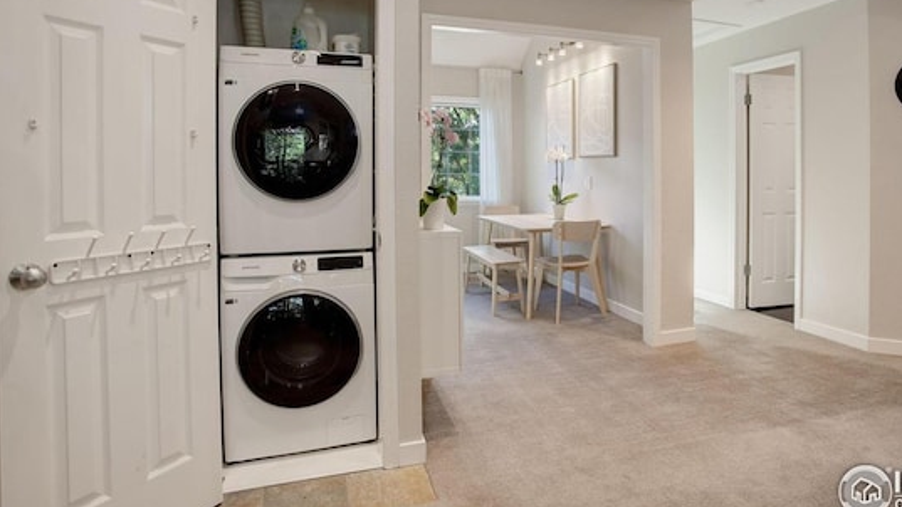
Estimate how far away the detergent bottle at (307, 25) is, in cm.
242.0
